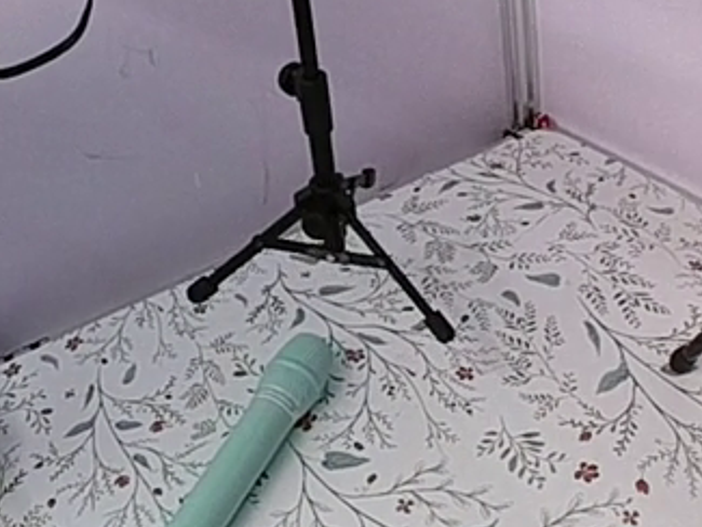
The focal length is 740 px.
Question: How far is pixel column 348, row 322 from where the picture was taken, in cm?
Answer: Estimated at 62.1 cm.

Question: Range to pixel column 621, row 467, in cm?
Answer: Pixel column 621, row 467 sits about 46.1 cm away.

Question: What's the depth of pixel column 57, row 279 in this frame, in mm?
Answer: The depth is 710 mm.

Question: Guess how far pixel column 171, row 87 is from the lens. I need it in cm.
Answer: Close to 68.7 cm.

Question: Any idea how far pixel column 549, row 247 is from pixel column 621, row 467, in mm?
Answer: Close to 255 mm.

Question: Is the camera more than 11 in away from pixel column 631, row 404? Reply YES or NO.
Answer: YES

